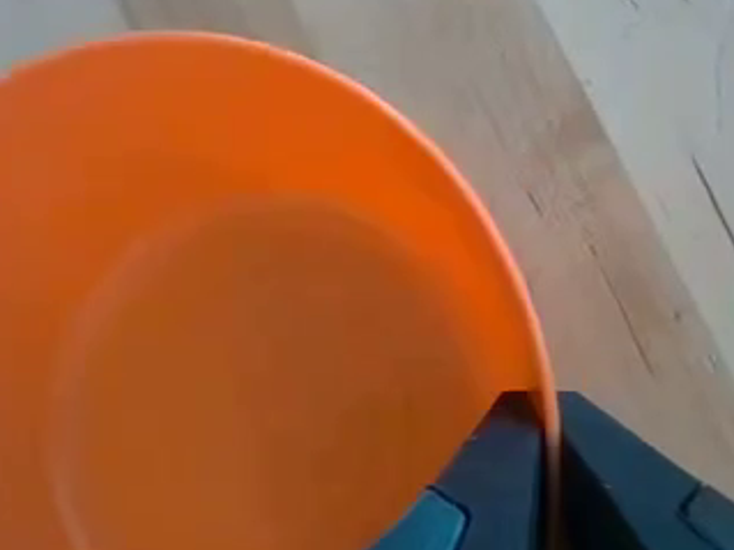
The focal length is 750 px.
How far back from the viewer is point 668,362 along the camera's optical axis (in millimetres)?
126

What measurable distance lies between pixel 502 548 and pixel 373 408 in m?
0.077

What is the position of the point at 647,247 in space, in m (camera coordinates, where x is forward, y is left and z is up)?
(0.129, -0.050, 0.005)

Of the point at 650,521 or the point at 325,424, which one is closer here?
the point at 650,521

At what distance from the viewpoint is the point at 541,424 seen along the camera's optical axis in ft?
0.295

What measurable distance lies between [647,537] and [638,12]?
10.4 centimetres

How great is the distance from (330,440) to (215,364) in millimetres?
26

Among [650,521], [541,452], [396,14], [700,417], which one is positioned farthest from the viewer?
[396,14]

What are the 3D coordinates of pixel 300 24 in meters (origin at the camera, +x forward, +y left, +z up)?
(0.154, 0.012, 0.050)

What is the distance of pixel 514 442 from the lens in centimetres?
8.4

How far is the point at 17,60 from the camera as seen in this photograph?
0.174 meters

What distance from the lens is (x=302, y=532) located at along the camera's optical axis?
0.462 feet

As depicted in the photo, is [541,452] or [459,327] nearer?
[541,452]

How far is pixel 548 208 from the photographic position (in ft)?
0.444

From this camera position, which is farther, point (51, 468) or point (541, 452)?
point (51, 468)

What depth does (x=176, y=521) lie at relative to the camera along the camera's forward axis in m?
0.147

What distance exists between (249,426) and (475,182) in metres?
0.062

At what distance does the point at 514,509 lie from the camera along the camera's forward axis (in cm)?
6.8

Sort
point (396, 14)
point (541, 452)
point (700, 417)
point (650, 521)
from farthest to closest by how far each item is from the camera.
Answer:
point (396, 14) > point (700, 417) > point (541, 452) > point (650, 521)

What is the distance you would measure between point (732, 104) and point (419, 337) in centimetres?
7.0

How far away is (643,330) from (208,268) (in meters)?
0.081

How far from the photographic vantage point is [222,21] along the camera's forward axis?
16.0cm

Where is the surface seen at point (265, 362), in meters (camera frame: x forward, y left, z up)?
(0.144, 0.018, -0.016)
